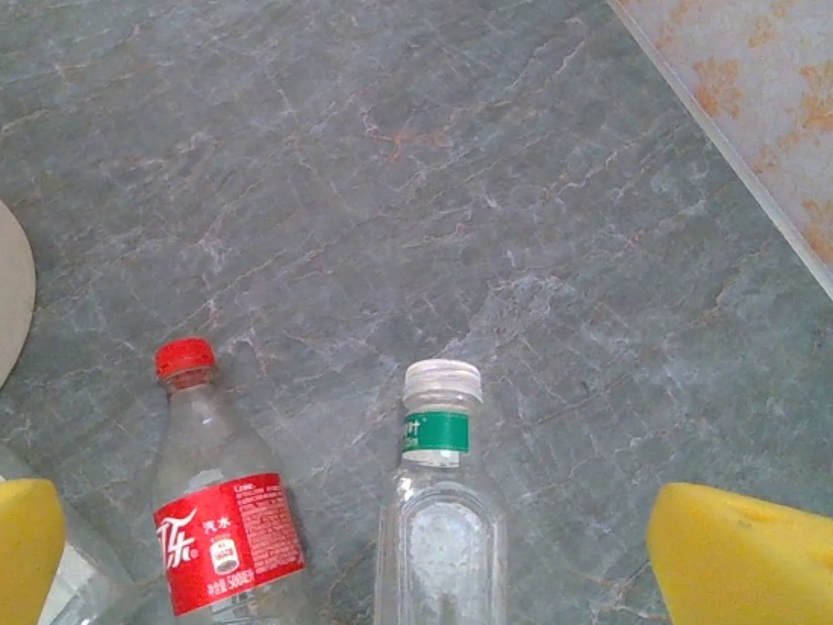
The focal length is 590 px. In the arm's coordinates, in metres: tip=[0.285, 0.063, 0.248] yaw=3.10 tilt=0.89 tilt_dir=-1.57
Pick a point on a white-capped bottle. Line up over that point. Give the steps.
White-capped bottle: pixel (441, 578)
Going straight down, the gripper lands at: (378, 545)
Gap right in the picture ≈ 0.027 m
Gap up in the picture ≈ -0.014 m
Picture right, in the arm's axes = (cos(yaw), sin(yaw)) = (cos(3.10), sin(3.10)) = (-0.999, 0.042)
Picture up, in the arm's axes = (-sin(yaw), cos(yaw)) = (-0.042, -0.999)
Move = gap right · picture right + gap up · picture up = 0.027 · (-0.999, 0.042) + (-0.014) · (-0.042, -0.999) = (-0.026, 0.015) m
Target = tip + move = (0.285, 0.063) + (-0.026, 0.015) = (0.259, 0.078) m
Distance to move = √((-0.026)² + 0.015²) = 0.030 m
Lined up before the move (within 0.02 m)? 0.030 ≥ 0.02, so no
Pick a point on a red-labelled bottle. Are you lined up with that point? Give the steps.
Red-labelled bottle: pixel (221, 515)
Going straight down, the gripper lands at: (378, 545)
Gap right in the picture ≈ -0.068 m
Gap up in the picture ≈ 0.011 m
Picture right, in the arm's axes = (cos(yaw), sin(yaw)) = (cos(3.10), sin(3.10)) = (-0.999, 0.042)
Picture up, in the arm's axes = (-sin(yaw), cos(yaw)) = (-0.042, -0.999)
Move = gap right · picture right + gap up · picture up = -0.068 · (-0.999, 0.042) + 0.011 · (-0.042, -0.999) = (0.067, -0.014) m
Target = tip + move = (0.285, 0.063) + (0.067, -0.014) = (0.352, 0.049) m
Distance to move = √(0.067² + (-0.014)²) = 0.068 m
Lined up (within 0.02 m)? 0.068 ≥ 0.02, so no
